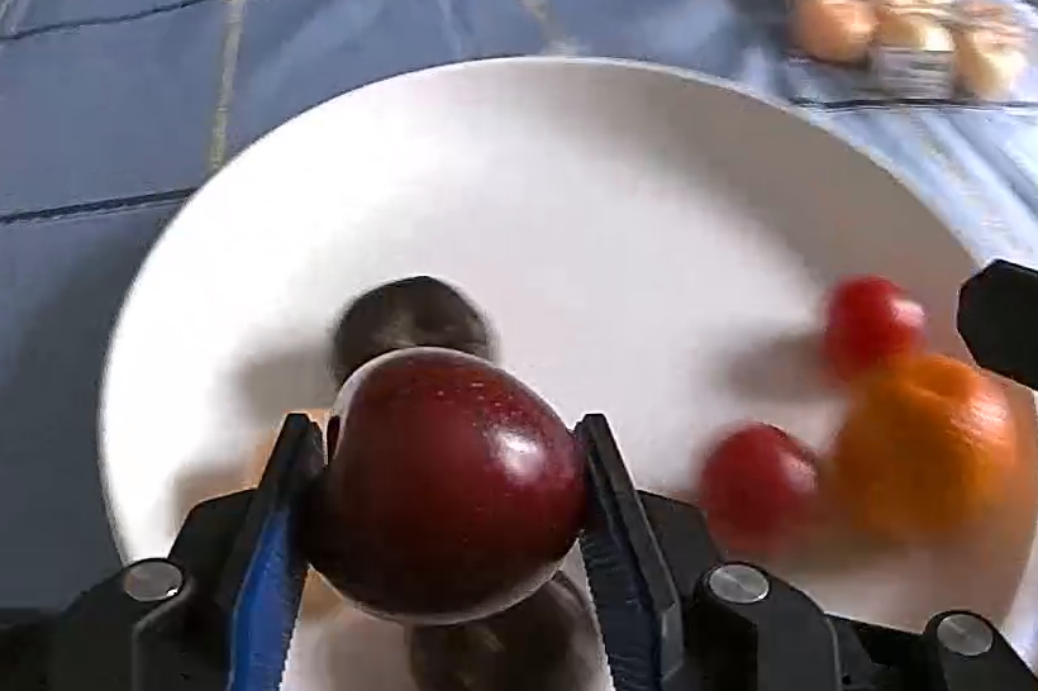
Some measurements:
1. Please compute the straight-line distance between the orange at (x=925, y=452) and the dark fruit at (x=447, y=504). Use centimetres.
About 12.2 centimetres.
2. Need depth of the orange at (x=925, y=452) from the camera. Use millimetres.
Approximately 148 millimetres.
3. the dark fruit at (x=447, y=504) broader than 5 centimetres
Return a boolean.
False
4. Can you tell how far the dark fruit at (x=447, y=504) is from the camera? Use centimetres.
That's 9.4 centimetres.
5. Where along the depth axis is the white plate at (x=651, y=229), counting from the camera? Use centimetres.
I'd say 25.9 centimetres.
